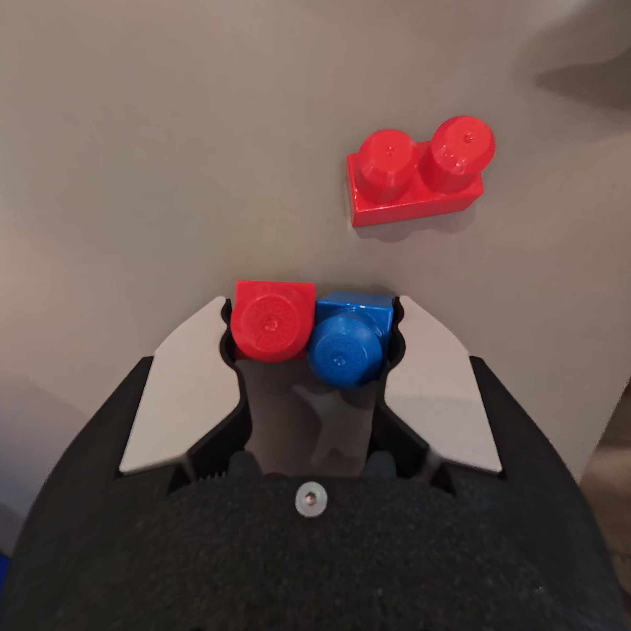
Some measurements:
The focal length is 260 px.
Question: Depth check: which is nearer the camera, the point at (440, 428) or the point at (235, 89)?
Answer: Should be the point at (440, 428).

Question: Straight-line distance, the point at (194, 135) to the point at (405, 164)?
Answer: The distance is about 0.130 meters.

Question: is the camera less than 0.07 meters away from the point at (194, 135)
(yes/no)
Answer: No.

Question: I'd like the distance from the camera to the point at (32, 515).
Answer: I'd say 0.050 meters.

Question: What's the z-distance of the point at (405, 164) from the camera?
Answer: It's roughly 0.112 meters from the lens.

Question: Depth to the point at (228, 26), please.
Answer: It's about 0.161 meters away.

Question: Estimate the real-world distance between the point at (228, 26) and the point at (35, 127).
Answer: Somewhere around 0.137 meters.

Question: Taking 0.3 meters as the threshold, is the point at (35, 127) beyond it from the camera? (yes/no)
Answer: No.

